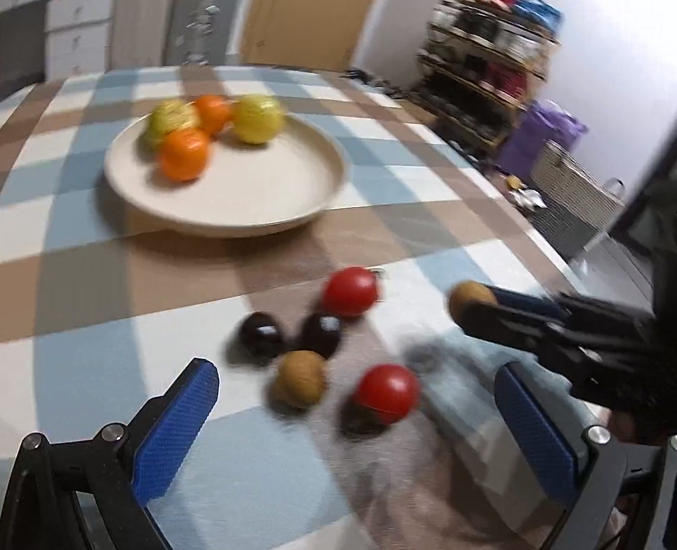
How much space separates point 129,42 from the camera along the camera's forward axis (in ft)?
4.115

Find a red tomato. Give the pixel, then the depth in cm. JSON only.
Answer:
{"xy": [385, 394], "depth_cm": 15.8}

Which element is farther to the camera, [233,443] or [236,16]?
[236,16]

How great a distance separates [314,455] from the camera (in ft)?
0.498

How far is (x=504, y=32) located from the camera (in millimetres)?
1322

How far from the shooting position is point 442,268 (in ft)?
0.925

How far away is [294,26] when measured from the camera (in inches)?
92.13

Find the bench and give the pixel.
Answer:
(66,306)

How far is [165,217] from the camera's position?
195mm

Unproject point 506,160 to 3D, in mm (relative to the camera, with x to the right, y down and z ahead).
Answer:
(888, -606, 1541)

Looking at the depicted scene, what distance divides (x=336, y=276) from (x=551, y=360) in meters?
0.135

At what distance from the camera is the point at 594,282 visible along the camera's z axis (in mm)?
1511

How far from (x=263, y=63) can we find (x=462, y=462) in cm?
317.2

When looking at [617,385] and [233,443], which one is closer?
[617,385]

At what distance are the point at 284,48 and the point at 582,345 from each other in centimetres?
319.4

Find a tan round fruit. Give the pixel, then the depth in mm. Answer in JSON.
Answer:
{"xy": [468, 296], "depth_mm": 170}

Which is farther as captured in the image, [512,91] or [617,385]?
[512,91]

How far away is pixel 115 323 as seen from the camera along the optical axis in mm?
164

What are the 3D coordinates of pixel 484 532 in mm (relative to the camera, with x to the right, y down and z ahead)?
(80, 149, 135)

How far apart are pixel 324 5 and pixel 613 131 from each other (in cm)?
255.6
